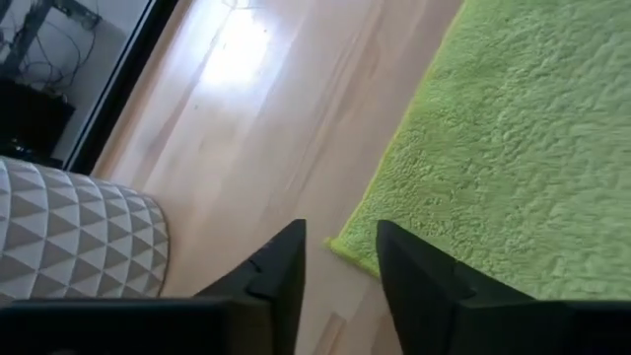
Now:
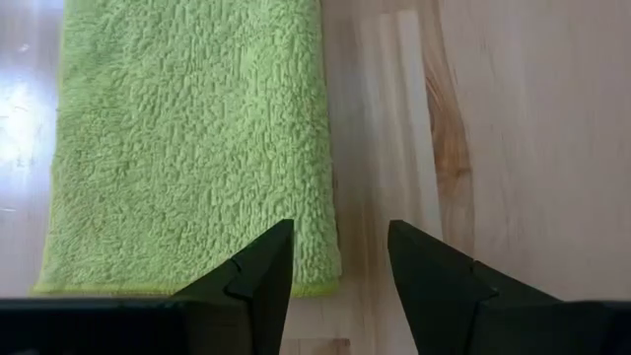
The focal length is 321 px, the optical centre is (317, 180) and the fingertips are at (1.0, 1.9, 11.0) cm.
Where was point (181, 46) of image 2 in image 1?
[585, 91]
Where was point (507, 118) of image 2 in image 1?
out of view
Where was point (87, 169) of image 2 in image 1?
[423, 168]
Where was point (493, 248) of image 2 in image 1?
out of view
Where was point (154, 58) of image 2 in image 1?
[544, 92]
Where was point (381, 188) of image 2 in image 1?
out of view
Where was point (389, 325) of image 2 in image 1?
out of view
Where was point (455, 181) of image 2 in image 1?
out of view
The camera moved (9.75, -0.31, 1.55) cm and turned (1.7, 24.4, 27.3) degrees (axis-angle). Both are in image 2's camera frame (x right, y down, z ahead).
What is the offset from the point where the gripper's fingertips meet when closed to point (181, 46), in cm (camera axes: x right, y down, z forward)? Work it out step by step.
In image 1: (585, 91)
Lens distortion: small
Without the rotation = (585, 91) rotated by (-1.7, -24.4, -27.3) degrees = (357, 53)
Disparity in x = 357 - 181 = 176 px
Pixels from centre = 357 - 317 = 40 px
Depth = (focal length * move right - pixels from centre * move ahead) / disparity = (321 * 9.75 - 40 * 1.55) / 176 = (3129.75 - 62) / 176 = 3067.75 / 176 = 17.4 cm
Right of the camera = (x - centre x) * depth / focal length = (181 - 317) * 17.4 / 321 = -7.4 cm
Down from the camera = (y - centre y) * depth / focal length = (46 - 180) * 17.4 / 321 = -7.3 cm
From the fingertips = (right, down, depth) - fingertips = (-7.4, -7.3, 17.4) - (1.0, 1.9, 11.0) = (-8.4, -9.2, 6.4) cm
Between the fingers? no
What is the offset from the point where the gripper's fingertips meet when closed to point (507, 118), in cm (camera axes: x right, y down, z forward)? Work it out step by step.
In image 1: out of view, so can't triangulate
Estimated depth: about 14.1 cm
Right of the camera = (x - centre x) * depth / focal length = (507 - 317) * 14.1 / 321 = 8.3 cm
Down from the camera = (y - centre y) * depth / focal length = (118 - 180) * 14.1 / 321 = -2.7 cm
From the fingertips = (right, down, depth) - fingertips = (8.3, -2.7, 14.1) - (1.0, 1.9, 11.0) = (7.3, -4.6, 3.1) cm
Between the fingers? no
